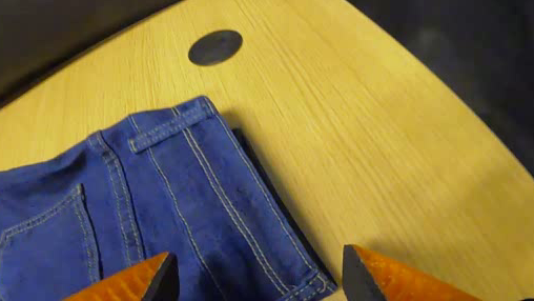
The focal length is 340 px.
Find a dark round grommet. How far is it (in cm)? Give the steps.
Pixel: (214, 46)
Endpoints: (190, 60), (240, 35)
Size in pixels = sqrt((240 - 190)^2 + (60 - 35)^2) = 56 px
True size ≈ 5.6 cm
Depth = focal length * true size / size in pixels = 340 * 5.6 / 56 = 34.0 cm
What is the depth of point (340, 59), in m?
0.263
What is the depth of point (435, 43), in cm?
50.0
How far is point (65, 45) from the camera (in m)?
0.407
